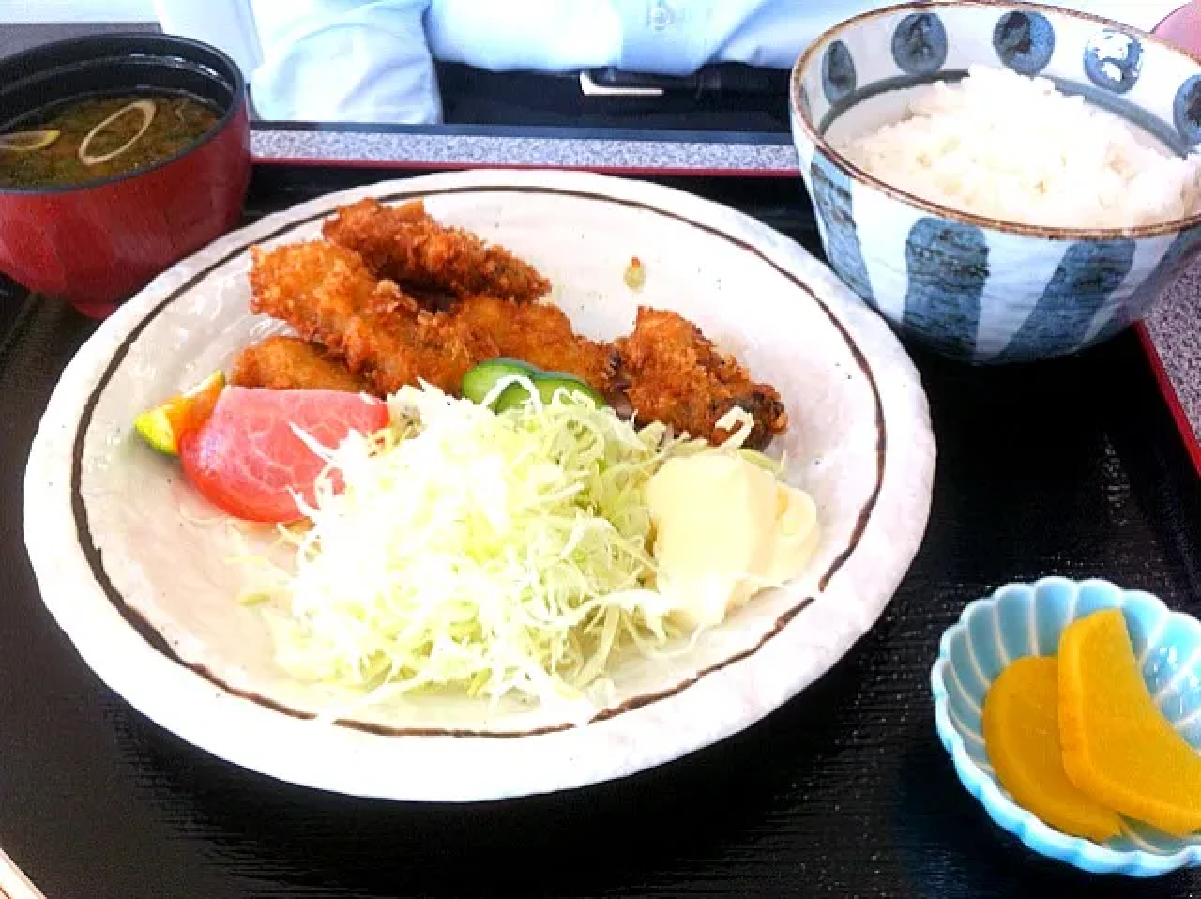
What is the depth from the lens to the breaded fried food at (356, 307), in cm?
39.1
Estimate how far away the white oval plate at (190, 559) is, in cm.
34.0
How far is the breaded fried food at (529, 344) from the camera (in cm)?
40.3
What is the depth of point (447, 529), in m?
0.334
